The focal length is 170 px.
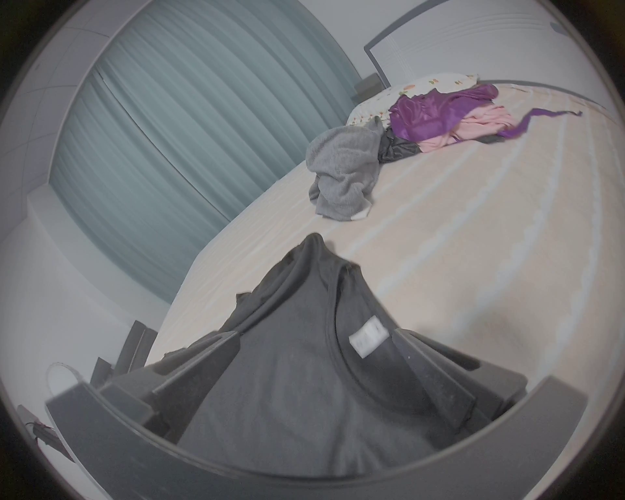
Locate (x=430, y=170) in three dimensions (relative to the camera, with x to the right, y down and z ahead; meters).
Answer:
(0.201, -0.135, 0.233)

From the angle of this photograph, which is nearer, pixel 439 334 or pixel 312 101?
pixel 439 334

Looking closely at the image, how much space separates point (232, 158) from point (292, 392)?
1.51 m

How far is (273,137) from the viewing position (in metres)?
1.17

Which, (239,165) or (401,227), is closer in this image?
(401,227)

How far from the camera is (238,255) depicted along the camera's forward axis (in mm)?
510

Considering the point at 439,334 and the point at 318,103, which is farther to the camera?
the point at 318,103

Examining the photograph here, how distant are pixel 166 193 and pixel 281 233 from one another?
5.049 ft

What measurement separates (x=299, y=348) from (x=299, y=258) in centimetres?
11.7

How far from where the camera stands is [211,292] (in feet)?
1.49

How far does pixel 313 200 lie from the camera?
1.326ft

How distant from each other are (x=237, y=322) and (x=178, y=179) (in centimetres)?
155.9

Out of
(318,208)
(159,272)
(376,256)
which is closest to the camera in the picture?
(376,256)

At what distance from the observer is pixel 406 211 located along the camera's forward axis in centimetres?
21.1

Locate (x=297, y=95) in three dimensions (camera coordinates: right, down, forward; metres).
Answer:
(-0.110, -1.198, 1.017)

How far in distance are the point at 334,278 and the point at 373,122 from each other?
0.40 metres

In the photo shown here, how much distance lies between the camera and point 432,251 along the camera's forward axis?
0.15 metres

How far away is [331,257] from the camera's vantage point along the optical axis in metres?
0.21

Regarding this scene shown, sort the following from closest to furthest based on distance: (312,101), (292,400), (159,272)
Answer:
(292,400) < (312,101) < (159,272)

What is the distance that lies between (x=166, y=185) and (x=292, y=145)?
117.1cm

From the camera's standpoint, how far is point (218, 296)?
1.311 ft

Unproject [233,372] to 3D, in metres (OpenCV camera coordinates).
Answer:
(-0.113, 0.177, 0.198)

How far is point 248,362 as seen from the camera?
0.646 feet
